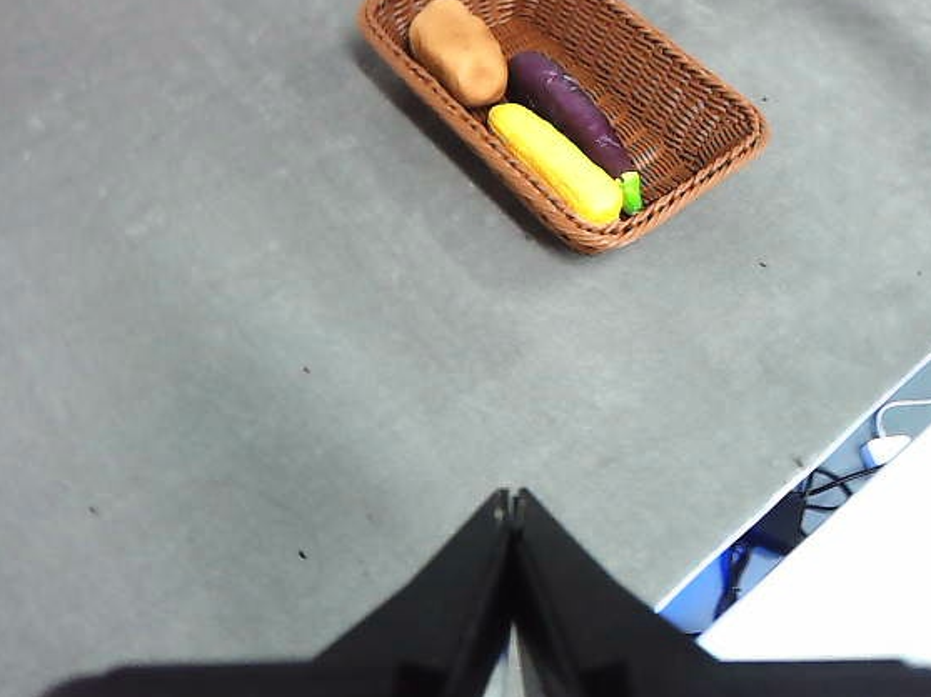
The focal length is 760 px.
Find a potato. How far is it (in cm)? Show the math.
Location: (452, 42)
Opposite edges: (420, 11), (503, 93)
Span in the image = √((503 − 420)² + (93 − 11)²) = 117 px
Real span ≈ 9.2 cm
Distance from the camera = focal length × real span / span in the image = 760 × 9.2 / 117 = 59.8 cm
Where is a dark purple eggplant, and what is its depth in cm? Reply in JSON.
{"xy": [541, 85], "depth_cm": 58.0}
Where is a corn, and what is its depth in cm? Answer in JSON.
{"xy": [541, 147], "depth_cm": 54.5}
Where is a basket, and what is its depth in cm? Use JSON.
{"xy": [689, 130], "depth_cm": 59.4}
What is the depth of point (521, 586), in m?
0.107
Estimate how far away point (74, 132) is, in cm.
57.2
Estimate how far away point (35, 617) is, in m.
0.409
